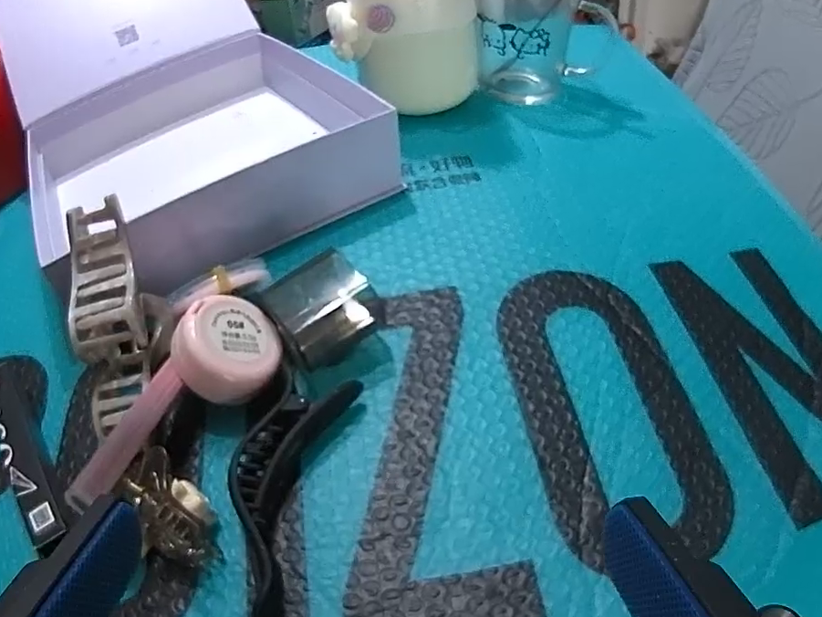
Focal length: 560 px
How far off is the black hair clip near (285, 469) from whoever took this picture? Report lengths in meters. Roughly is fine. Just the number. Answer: 0.22
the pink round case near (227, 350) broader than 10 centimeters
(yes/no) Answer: No.
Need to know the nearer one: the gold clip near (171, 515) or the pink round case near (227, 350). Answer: gold clip
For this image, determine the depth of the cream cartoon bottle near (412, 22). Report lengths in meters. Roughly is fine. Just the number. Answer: 0.34
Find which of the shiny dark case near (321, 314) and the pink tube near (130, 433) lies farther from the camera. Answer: shiny dark case
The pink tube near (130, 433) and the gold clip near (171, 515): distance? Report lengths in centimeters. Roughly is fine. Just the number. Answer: 4
